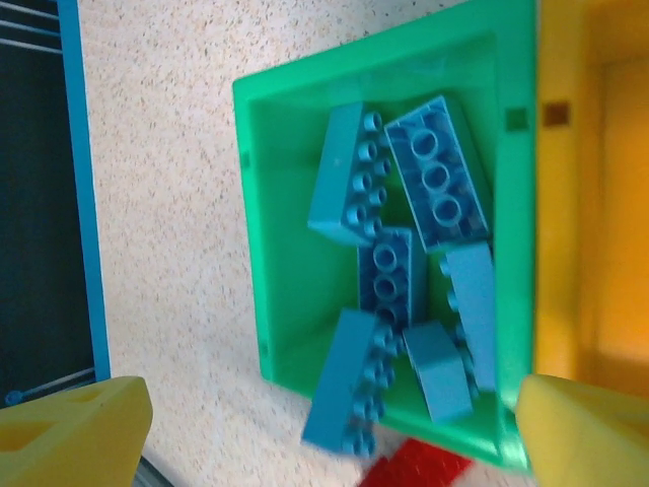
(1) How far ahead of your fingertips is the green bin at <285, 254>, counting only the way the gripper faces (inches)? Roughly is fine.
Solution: ~4 inches
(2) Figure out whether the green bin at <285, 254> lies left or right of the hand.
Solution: left
